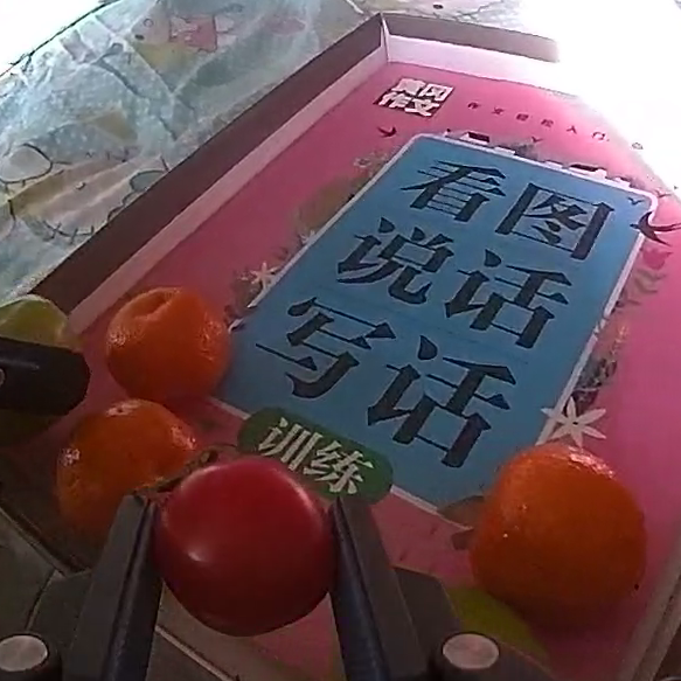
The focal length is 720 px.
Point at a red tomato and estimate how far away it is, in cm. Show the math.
Position in the image: (240, 539)
Edge pixels: (181, 482), (309, 610)
Apparent span = √((309 − 181)² + (610 − 482)²) = 181 px
Physical span ≈ 2.8 cm
Distance = focal length × physical span ÷ apparent span = 720 × 2.8 ÷ 181 = 11.1 cm
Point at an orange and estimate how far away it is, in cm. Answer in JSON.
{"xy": [557, 544], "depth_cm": 13.6}
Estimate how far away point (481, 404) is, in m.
0.204
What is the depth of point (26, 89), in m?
0.454
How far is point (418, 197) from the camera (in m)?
0.280
